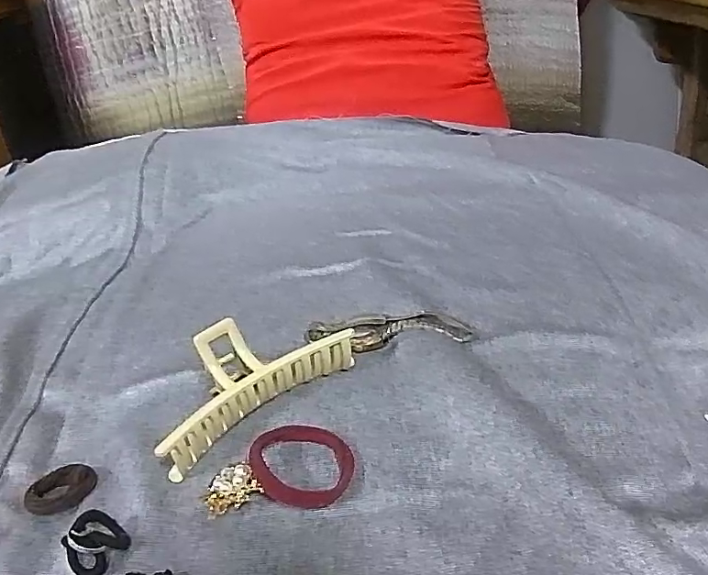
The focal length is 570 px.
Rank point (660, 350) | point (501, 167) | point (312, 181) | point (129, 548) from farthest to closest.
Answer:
1. point (312, 181)
2. point (501, 167)
3. point (660, 350)
4. point (129, 548)

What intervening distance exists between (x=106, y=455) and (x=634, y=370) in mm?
319

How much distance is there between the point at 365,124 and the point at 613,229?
0.411 metres

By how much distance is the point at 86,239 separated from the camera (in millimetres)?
603

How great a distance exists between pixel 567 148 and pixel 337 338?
19.37 inches

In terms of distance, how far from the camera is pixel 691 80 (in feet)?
3.061

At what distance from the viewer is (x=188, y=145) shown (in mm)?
700

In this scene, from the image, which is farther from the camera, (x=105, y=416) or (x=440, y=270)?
(x=440, y=270)

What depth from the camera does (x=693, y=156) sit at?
997 mm

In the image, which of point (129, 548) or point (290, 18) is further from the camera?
point (290, 18)

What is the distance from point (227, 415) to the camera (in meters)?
0.294

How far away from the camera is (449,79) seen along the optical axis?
82.6cm

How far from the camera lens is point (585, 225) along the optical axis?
0.466 m

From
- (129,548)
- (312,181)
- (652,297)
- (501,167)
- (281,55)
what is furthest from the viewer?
(281,55)

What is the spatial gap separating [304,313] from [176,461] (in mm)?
155

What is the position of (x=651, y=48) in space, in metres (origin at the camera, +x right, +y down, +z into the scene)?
(0.589, -0.510, 0.952)

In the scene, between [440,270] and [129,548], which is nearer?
[129,548]

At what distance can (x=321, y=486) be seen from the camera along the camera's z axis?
0.258m

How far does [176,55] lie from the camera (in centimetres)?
100.2

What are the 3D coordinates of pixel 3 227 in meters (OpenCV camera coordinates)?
(-0.436, -0.098, 0.620)

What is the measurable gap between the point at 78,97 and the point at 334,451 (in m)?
1.058

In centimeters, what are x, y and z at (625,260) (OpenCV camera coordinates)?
(21.3, -3.0, 41.1)

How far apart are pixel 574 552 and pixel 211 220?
1.640ft
